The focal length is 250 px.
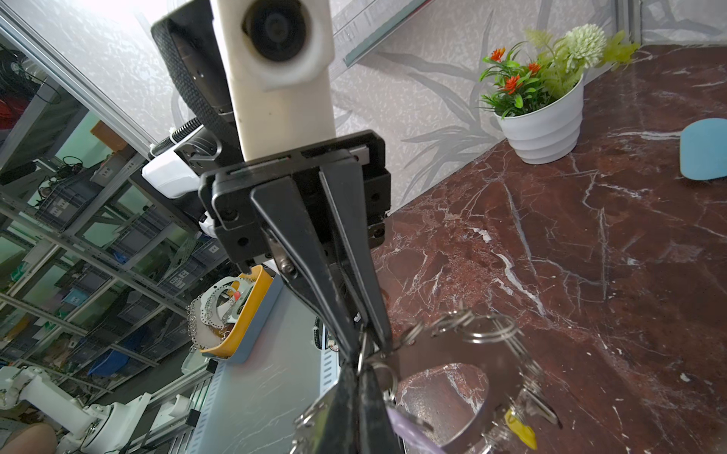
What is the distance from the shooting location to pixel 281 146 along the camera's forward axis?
13.3cm

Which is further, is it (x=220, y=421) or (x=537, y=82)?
(x=220, y=421)

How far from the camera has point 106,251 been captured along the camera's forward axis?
2.235 metres

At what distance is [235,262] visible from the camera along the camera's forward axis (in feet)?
0.488

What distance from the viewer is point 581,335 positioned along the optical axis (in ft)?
0.967

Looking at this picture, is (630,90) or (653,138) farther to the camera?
(630,90)

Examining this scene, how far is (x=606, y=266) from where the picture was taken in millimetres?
323

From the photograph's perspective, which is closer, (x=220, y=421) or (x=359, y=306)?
(x=359, y=306)

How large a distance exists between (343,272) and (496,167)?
565mm

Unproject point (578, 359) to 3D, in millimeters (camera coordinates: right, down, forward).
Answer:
(250, 136, 284)

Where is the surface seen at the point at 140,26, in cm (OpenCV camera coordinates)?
(-43.1, -38.5, 51.7)

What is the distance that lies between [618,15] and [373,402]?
34.57 inches

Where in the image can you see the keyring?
(440, 350)

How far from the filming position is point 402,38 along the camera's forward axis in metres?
0.558

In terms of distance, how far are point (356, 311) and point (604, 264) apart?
0.387 m

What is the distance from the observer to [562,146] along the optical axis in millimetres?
453

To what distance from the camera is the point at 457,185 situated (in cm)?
59.5
